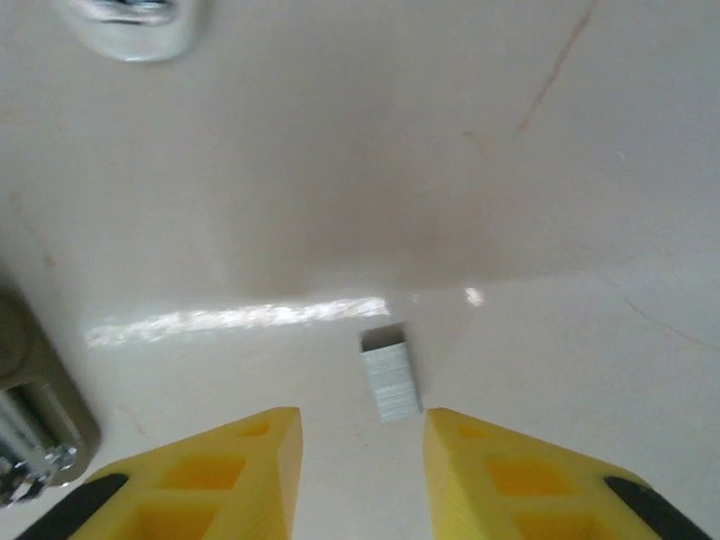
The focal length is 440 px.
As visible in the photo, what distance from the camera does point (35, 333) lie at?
11.5 centimetres

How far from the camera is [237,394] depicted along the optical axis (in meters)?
0.131

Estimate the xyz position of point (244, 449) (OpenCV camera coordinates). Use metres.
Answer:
(-0.018, 0.029, 0.071)

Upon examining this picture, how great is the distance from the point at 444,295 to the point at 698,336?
3.21 inches

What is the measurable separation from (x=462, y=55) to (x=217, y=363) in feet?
0.337

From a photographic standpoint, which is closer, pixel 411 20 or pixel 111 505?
pixel 111 505

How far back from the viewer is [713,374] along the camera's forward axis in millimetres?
140

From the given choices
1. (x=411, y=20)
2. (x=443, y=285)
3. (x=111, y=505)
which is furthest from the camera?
(x=443, y=285)

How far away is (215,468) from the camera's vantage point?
0.234 feet

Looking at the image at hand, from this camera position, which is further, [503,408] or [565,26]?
[503,408]

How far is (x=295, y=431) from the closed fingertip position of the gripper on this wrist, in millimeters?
16

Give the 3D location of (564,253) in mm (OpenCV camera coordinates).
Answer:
(56, -4, 120)

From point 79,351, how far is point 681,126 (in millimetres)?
169

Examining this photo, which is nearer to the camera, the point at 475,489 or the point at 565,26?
the point at 475,489

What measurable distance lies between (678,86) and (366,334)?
0.326 feet

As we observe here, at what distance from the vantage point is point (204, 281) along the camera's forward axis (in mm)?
117

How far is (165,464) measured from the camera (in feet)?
0.220

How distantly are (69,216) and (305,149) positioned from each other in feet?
0.199

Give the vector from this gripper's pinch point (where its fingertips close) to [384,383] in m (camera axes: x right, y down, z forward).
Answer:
(0.007, 0.000, 0.038)

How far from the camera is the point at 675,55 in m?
0.102

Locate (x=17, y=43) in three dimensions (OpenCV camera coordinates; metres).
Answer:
(-0.072, -0.048, 0.093)

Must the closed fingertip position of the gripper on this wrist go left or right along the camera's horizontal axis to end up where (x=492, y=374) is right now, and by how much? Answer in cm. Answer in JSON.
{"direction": "right", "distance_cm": 3.9}

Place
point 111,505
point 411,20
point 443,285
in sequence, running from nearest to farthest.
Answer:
point 111,505 < point 411,20 < point 443,285

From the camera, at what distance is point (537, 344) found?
0.131 meters

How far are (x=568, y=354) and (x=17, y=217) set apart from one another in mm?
154

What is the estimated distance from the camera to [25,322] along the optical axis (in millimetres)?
113

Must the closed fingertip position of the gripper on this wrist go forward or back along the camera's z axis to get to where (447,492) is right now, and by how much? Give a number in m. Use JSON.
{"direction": "back", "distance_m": 0.020}
